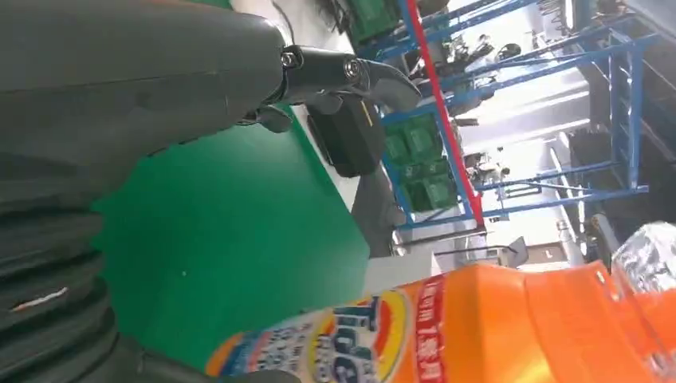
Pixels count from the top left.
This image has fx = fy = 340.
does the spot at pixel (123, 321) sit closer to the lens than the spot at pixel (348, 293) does Yes.
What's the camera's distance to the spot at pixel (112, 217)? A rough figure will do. 35 cm.
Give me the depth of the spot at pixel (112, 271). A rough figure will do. 34 cm.
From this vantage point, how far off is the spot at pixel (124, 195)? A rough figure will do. 37 cm.
